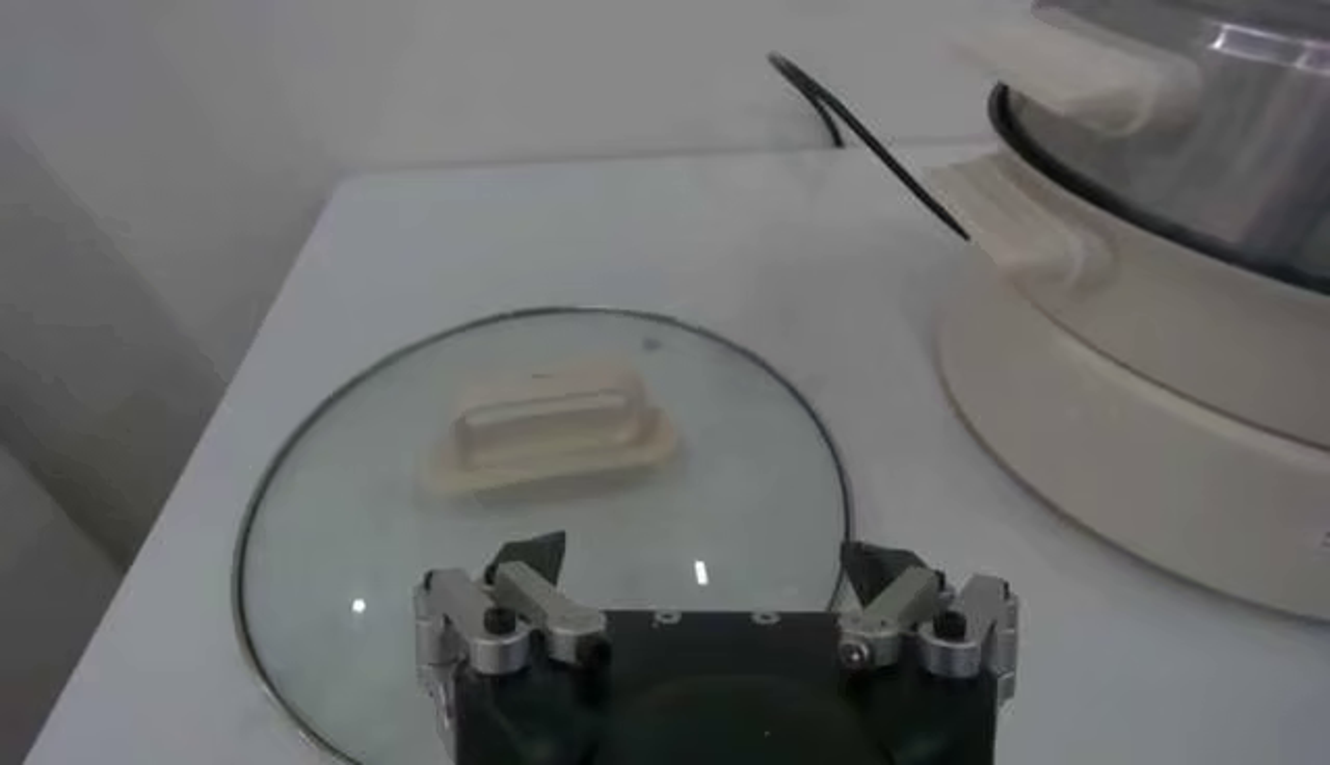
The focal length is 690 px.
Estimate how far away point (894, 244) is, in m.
0.50
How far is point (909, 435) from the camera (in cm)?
36.1
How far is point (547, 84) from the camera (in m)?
0.56
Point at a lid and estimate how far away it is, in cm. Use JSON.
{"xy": [709, 529], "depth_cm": 31.1}
